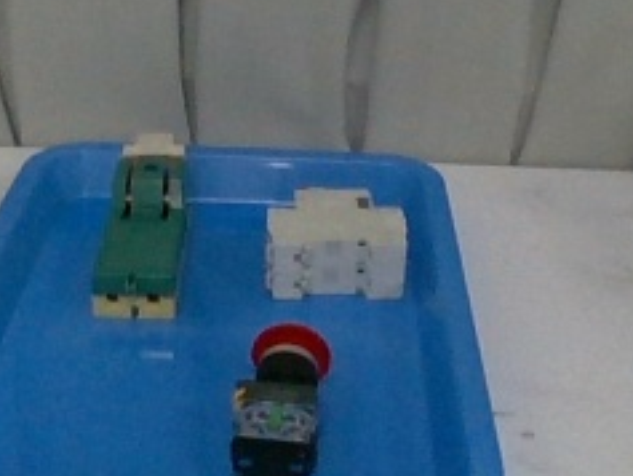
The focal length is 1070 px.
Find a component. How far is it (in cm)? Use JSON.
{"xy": [335, 242], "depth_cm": 57.7}
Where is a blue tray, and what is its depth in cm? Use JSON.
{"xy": [73, 415], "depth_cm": 50.5}
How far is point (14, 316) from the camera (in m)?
0.57
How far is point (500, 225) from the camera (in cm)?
67.4
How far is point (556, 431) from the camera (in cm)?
51.0
